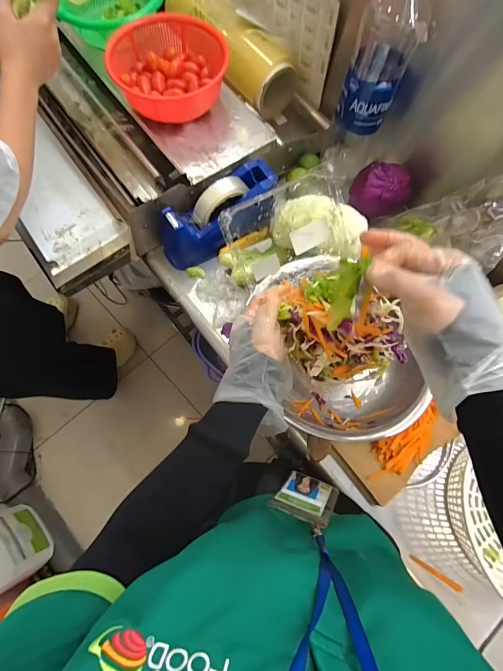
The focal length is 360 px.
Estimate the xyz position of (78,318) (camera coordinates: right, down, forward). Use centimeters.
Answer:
(-71.8, -7.4, 147.4)

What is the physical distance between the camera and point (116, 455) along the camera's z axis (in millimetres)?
1342

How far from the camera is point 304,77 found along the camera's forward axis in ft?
2.369

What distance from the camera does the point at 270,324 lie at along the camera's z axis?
0.385m

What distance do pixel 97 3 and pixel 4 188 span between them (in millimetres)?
526

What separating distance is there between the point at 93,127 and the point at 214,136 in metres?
0.204

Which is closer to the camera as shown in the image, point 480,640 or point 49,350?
point 480,640

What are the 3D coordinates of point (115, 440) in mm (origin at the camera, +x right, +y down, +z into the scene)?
(-517, 397, 1356)

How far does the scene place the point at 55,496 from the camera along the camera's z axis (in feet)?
4.155

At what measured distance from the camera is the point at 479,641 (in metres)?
0.462

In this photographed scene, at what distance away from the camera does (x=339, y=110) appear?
1.991 feet

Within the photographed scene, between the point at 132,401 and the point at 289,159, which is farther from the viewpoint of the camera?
the point at 132,401

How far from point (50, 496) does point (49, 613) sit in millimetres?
1233

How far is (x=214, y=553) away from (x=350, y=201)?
2.012ft

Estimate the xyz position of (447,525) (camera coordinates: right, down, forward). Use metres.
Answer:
(0.276, 0.267, 0.507)

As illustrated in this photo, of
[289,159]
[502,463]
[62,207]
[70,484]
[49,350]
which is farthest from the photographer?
[70,484]

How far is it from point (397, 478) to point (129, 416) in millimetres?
1116

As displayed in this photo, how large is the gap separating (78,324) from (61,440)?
456 millimetres

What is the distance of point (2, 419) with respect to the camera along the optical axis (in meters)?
1.260

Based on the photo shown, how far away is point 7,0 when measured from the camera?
485mm

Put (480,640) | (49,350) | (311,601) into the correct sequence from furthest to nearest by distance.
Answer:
1. (49,350)
2. (480,640)
3. (311,601)

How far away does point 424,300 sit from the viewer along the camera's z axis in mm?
276

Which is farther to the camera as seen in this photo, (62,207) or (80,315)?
(80,315)
